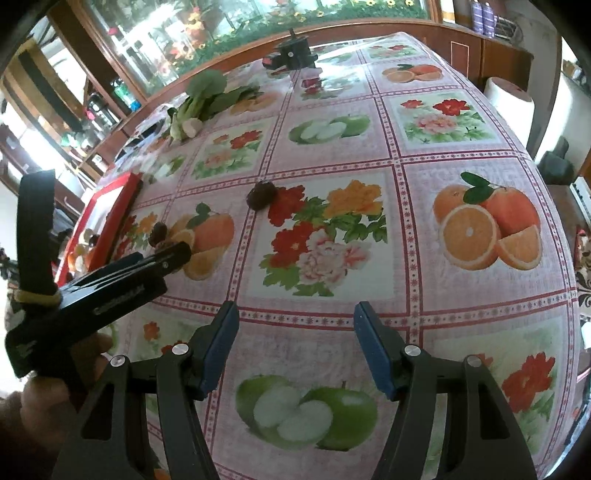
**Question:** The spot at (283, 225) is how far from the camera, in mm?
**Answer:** 172 millimeters.

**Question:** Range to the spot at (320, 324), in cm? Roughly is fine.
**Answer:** 13 centimeters.

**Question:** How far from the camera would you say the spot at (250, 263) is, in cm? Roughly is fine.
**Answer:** 17 centimeters.

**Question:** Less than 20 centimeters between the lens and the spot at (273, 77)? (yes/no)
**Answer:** No.

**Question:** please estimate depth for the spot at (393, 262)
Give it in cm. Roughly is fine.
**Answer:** 13 centimeters.

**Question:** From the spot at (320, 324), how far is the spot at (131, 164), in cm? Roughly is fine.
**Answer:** 51 centimeters.

